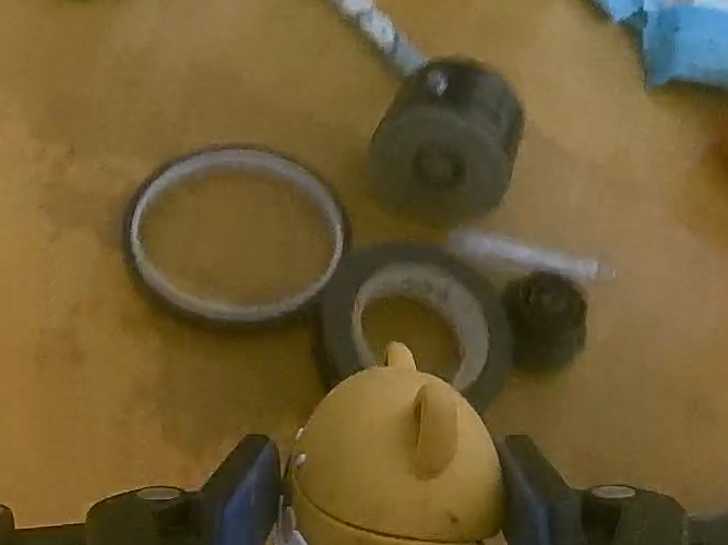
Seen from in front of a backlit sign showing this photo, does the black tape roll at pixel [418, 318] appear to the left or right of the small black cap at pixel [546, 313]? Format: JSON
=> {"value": "left"}
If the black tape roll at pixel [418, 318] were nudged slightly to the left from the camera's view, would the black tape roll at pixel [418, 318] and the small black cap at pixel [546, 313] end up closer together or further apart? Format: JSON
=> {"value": "further apart"}
